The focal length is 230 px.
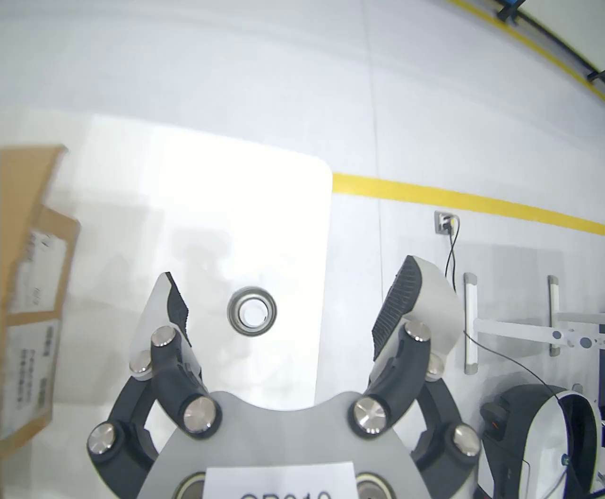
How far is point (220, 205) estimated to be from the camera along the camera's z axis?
0.964 ft

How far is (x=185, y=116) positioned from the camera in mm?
885

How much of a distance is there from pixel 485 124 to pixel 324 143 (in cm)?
114.0

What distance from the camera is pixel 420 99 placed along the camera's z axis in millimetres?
1175

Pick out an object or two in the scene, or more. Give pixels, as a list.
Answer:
- small metal ring (251, 312)
- cable (446, 222)

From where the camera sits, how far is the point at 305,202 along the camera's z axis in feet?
1.051

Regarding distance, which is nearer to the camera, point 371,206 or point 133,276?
point 133,276

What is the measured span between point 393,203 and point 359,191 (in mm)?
168

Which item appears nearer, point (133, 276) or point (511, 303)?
point (133, 276)

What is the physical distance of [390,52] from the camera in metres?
1.164

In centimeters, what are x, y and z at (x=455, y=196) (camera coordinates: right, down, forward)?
(84.8, -31.1, 109.3)

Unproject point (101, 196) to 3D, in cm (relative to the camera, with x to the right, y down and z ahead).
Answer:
(-21.8, -7.4, 26.4)

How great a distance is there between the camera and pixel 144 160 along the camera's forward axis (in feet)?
0.907

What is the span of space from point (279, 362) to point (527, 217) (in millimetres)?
1733

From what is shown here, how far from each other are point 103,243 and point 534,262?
1853mm

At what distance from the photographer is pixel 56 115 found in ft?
0.855

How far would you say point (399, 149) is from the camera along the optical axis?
3.570 ft

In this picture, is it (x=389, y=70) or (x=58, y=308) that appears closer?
(x=58, y=308)
